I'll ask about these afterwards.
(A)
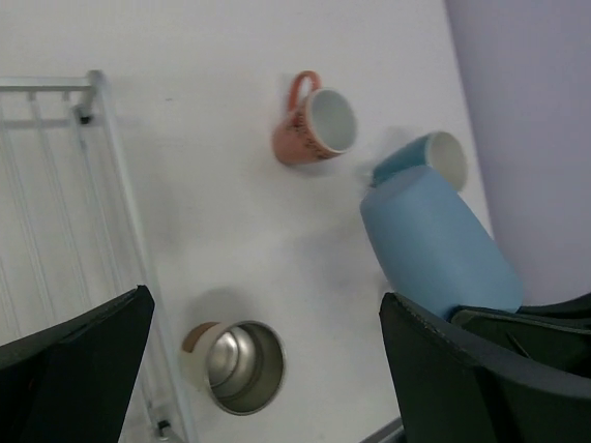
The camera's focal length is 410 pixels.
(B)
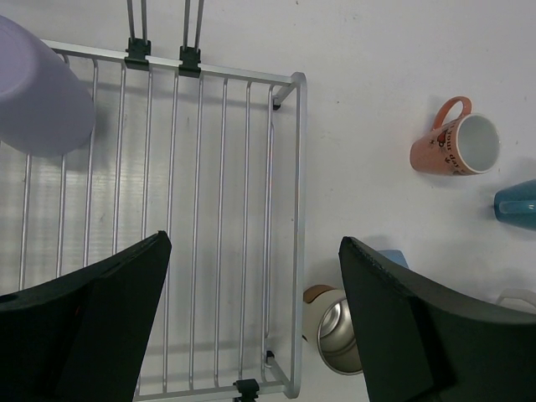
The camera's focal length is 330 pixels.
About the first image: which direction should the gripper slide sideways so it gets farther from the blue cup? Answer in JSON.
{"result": "left"}
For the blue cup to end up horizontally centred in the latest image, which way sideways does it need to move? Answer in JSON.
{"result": "left"}
